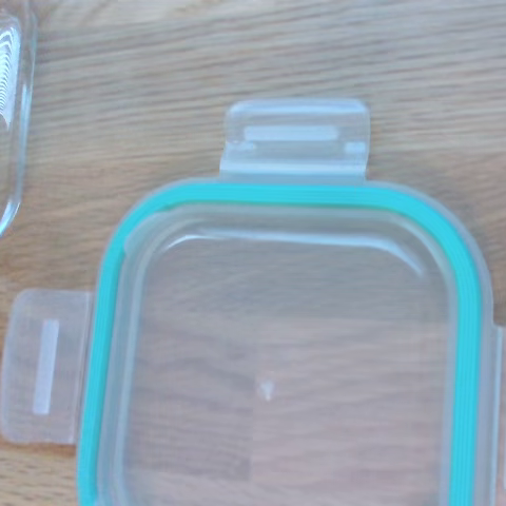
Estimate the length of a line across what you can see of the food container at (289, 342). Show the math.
Real span ≈ 15.5 cm
Edges: (16, 302), (491, 302)
Span in pixels = 491 - 16 = 475 px
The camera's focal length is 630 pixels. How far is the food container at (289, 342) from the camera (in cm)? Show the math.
Distance from the camera = focal length · real span / span in pixels = 630 · 15.5 / 475 = 20.6 cm
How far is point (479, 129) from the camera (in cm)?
19.1
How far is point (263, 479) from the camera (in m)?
0.196
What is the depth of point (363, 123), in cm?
19.8
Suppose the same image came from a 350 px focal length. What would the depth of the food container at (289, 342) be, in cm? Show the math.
Distance from the camera = focal length · real span / span in pixels = 350 · 15.5 / 475 = 11.4 cm
